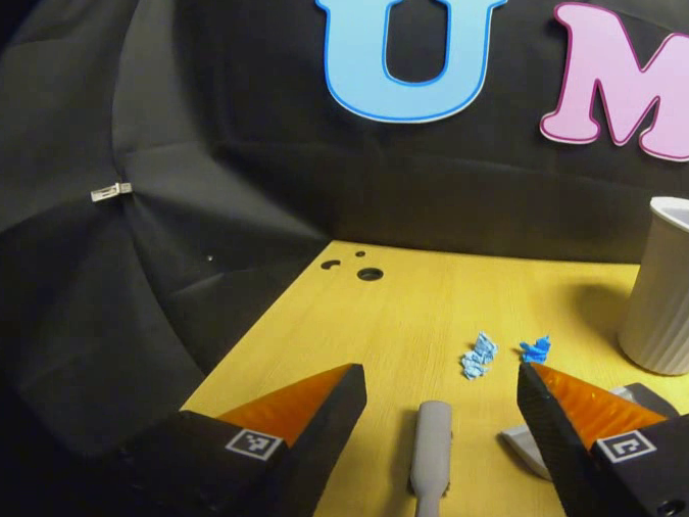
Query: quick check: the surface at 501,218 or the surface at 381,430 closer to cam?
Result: The surface at 381,430
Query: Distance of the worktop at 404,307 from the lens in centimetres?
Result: Approx. 54.8cm
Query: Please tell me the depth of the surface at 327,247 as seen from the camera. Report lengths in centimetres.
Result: Approx. 78.5cm
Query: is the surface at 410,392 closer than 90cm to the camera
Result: Yes
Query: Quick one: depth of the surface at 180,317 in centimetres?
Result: Approx. 73.0cm
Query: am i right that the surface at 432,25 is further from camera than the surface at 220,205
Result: No
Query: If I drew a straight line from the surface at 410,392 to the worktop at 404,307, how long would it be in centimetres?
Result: Approx. 19.7cm
